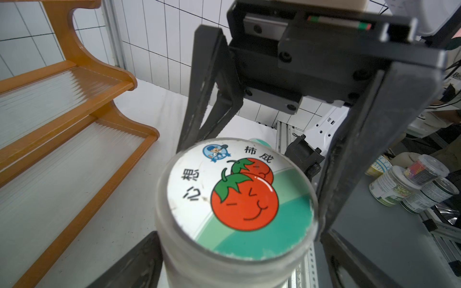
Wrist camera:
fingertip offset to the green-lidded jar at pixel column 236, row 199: 0 cm left, then 3 cm up, then 1 cm back
